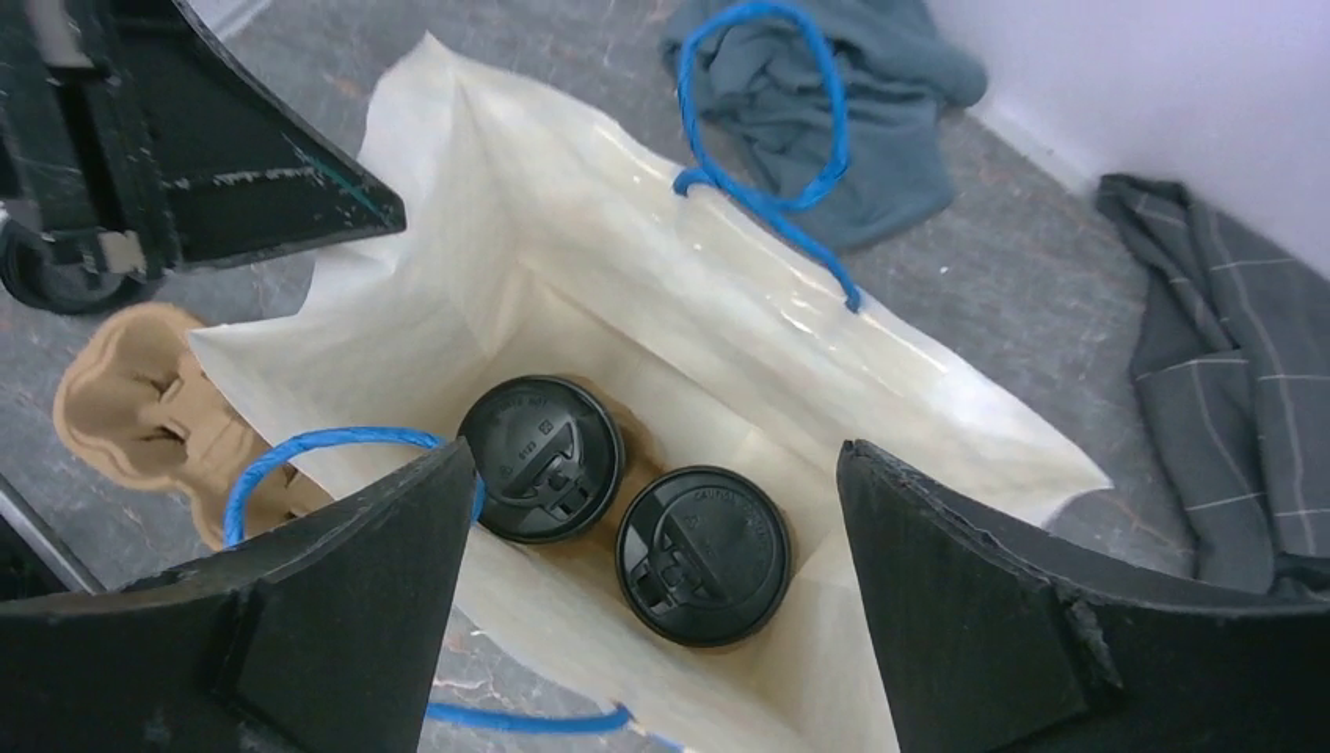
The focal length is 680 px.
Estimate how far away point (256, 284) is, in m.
0.506
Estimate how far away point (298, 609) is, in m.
0.077
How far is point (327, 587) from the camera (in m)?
0.084
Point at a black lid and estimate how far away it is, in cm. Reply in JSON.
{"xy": [704, 537], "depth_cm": 33.6}
